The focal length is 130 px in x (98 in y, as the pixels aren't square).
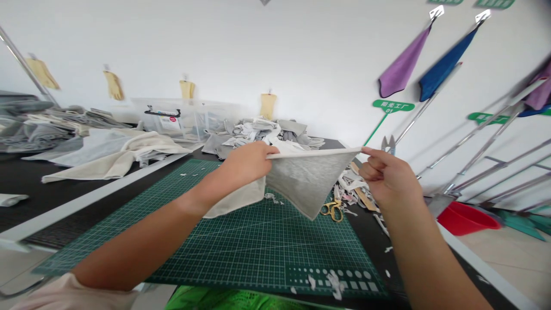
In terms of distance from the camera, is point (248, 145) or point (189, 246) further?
point (189, 246)

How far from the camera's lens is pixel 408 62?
849 mm

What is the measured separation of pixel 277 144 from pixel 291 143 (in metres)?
0.09

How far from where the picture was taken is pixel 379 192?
229 mm

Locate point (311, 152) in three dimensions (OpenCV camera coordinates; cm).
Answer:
(8.2, -0.3, 28.0)

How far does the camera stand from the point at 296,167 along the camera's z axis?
0.31 meters

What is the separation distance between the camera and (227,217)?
350 millimetres

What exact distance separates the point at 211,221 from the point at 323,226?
297 mm

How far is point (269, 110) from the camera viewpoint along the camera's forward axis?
118.9 cm

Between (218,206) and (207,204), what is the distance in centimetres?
12.6

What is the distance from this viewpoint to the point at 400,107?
43.50 inches

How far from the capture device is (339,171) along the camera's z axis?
29.6 cm

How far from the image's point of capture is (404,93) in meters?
1.01

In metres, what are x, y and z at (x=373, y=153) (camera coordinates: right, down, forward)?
(0.192, -0.001, 0.252)

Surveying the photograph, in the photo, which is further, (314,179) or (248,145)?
(314,179)

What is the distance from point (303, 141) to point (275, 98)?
58.3 cm

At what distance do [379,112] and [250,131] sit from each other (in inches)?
45.51

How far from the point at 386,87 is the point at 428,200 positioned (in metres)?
1.75

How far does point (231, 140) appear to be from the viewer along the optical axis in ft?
2.42

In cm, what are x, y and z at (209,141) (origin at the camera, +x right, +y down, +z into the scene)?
(-35.1, -8.9, 73.0)
